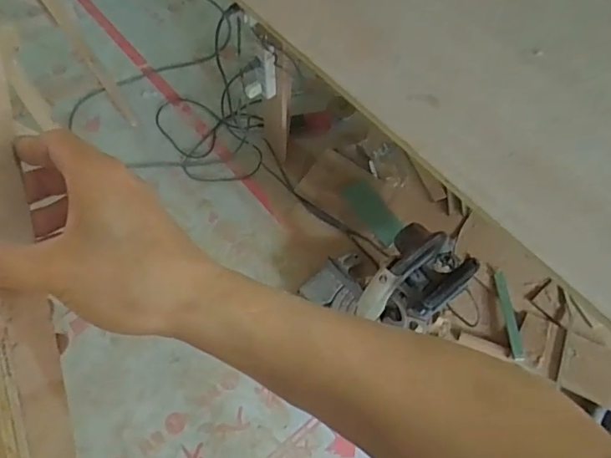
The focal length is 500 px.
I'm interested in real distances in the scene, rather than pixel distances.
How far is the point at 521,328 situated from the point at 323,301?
0.534 m

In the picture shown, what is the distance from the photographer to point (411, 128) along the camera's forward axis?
1.018 metres

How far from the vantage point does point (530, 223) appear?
75.4 cm

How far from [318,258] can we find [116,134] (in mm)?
843

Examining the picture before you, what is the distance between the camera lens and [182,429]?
1.295 meters

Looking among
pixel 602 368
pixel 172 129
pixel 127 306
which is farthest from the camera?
pixel 172 129

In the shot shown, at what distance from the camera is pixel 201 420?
1305 mm

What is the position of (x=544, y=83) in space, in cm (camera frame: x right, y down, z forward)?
(38.8, -23.6, 81.1)

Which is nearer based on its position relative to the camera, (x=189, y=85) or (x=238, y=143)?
(x=238, y=143)

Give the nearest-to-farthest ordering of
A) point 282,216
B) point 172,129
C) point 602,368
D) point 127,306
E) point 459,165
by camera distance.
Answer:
point 127,306
point 459,165
point 602,368
point 282,216
point 172,129

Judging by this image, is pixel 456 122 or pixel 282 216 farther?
pixel 282 216

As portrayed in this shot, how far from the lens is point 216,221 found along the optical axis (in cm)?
157.8

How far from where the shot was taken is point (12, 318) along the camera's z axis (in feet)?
0.882

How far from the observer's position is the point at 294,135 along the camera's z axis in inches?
67.96

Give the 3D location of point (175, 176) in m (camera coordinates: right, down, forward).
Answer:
(-0.431, -0.174, 1.663)

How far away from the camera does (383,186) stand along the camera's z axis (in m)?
1.564

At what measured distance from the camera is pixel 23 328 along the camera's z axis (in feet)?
0.922

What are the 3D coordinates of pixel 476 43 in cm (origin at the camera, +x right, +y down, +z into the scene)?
(32.0, -34.6, 93.4)

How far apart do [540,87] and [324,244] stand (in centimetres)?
81.7

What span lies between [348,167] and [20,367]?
1450mm

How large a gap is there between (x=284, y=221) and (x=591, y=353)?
35.59 inches

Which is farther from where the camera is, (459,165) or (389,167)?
(389,167)

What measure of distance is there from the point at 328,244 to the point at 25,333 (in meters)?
1.246
